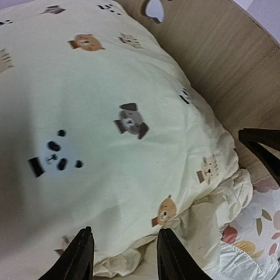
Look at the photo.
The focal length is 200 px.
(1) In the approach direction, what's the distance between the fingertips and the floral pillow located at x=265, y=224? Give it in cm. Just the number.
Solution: 11.8
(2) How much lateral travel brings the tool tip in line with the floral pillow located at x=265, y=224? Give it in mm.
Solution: right by 244
